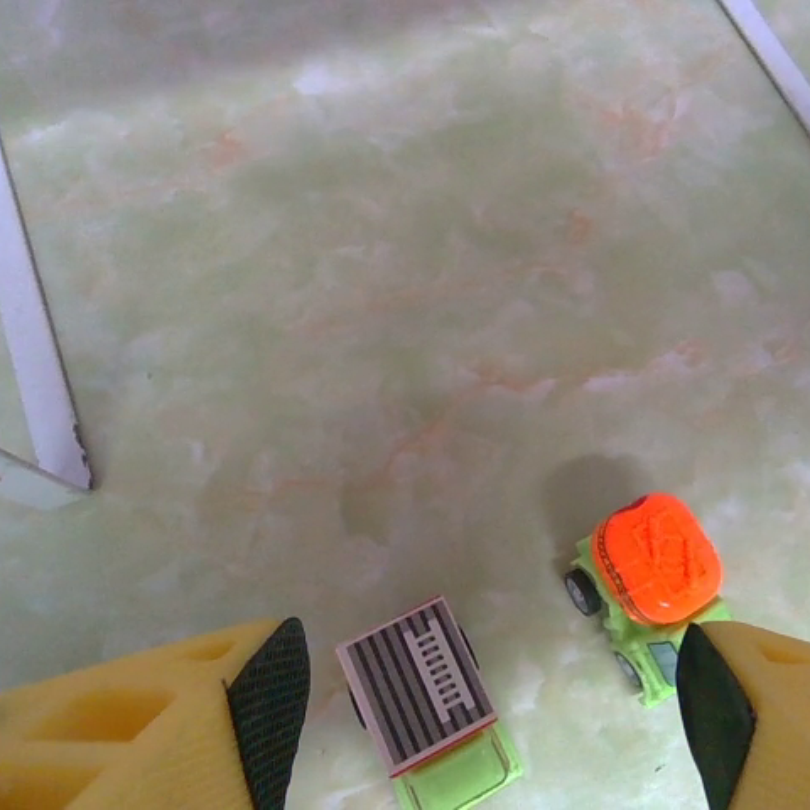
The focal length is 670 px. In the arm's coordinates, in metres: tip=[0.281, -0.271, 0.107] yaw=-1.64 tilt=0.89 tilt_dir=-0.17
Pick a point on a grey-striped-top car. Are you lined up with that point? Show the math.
Grey-striped-top car: at (426, 684)
Going straight down, the gripper lands at: (466, 630)
Offset right in the image ≈ -0.008 m
Offset up in the image ≈ -0.011 m
Image right, in the arm's axes = (cos(yaw), sin(yaw)) = (cos(-1.64), sin(-1.64)) = (-0.069, -0.998)
Image up, in the arm's axes = (-sin(yaw), cos(yaw)) = (0.998, -0.069)
Move = offset right × image right + offset up × image up = -0.008 × (-0.069, -0.998) + (-0.011) × (0.998, -0.069) = (-0.010, 0.009) m
Goal = tip + move = (0.281, -0.271) + (-0.010, 0.009) = (0.271, -0.262) m
Length of the move = √((-0.010)² + 0.009²) = 0.013 m
Lined up (within 0.02 m)? 0.013 < 0.02, so yes
